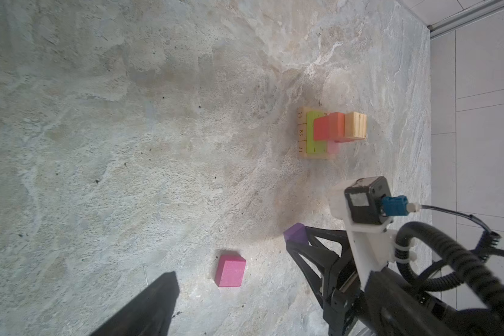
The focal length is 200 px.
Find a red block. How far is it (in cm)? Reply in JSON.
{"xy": [321, 122], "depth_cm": 29.3}
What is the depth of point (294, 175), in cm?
32.0
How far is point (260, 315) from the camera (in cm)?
28.6
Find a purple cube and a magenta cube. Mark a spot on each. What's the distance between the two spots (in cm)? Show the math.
Purple cube: pixel (295, 234), depth ≈ 28.3 cm
Magenta cube: pixel (232, 263), depth ≈ 24.5 cm
Offset in the image plane ≈ 8.2 cm
Depth offset = 28.3 − 24.5 = 3.8 cm
Straight-line distance = √(offset in the image plane² + depth offset²) = √(8.2² + 3.8²) = 9.0 cm
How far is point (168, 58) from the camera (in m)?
0.218
